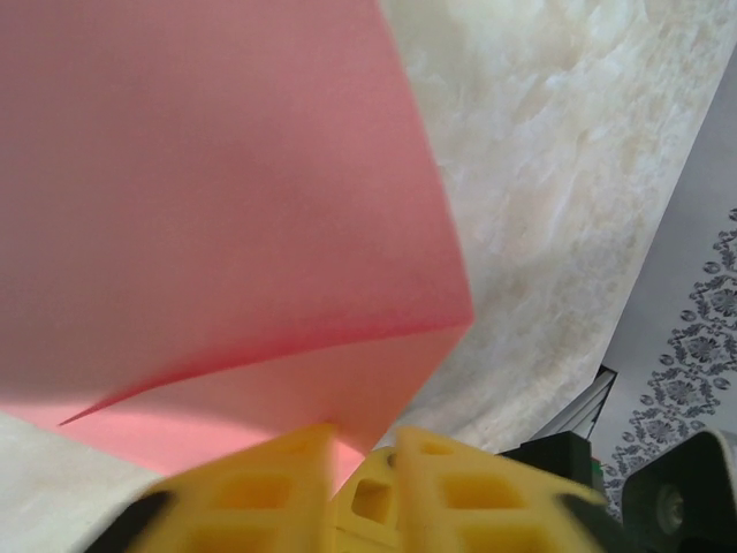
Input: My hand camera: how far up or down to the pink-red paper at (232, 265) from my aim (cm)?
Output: up by 2.8 centimetres
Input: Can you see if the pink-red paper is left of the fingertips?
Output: yes
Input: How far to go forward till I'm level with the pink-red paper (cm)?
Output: roughly 2.9 centimetres
